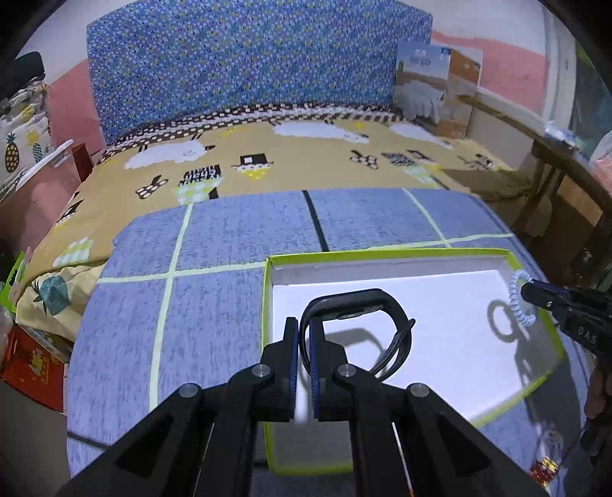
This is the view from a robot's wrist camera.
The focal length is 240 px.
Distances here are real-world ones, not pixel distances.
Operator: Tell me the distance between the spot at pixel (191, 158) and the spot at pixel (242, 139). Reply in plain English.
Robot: The spot at pixel (242, 139) lies at a distance from the spot at pixel (191, 158) of about 190 mm.
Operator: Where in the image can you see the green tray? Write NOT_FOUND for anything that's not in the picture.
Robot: (386, 253)
